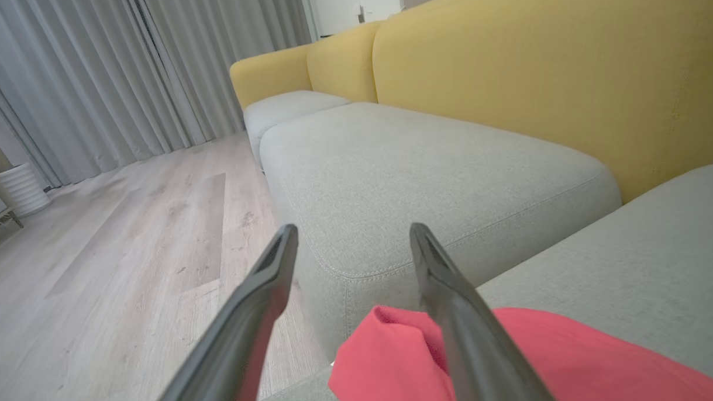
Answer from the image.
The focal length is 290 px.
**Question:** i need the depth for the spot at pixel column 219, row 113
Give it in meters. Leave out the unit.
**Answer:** 3.000

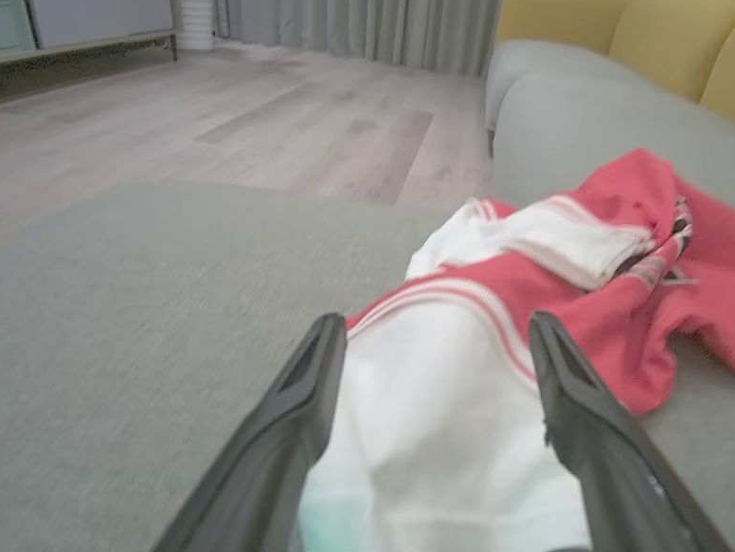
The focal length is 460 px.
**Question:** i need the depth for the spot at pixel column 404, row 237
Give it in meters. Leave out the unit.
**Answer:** 0.331

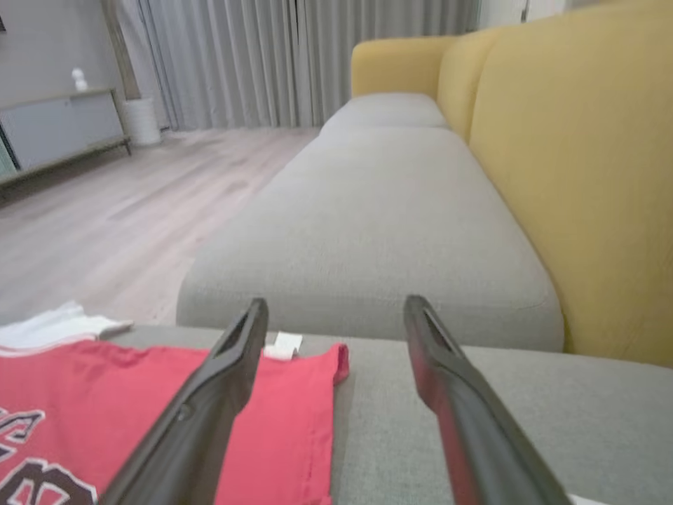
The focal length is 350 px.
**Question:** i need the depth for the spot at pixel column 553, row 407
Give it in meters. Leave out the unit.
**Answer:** 0.257

